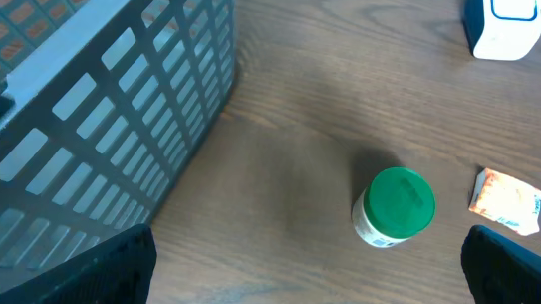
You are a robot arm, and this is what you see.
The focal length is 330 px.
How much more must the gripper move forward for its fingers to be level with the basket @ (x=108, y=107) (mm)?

108 millimetres

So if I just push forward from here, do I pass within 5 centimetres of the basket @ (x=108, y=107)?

Nope

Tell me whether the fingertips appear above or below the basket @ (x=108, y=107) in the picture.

Below

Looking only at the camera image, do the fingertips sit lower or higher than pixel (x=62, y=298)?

Higher

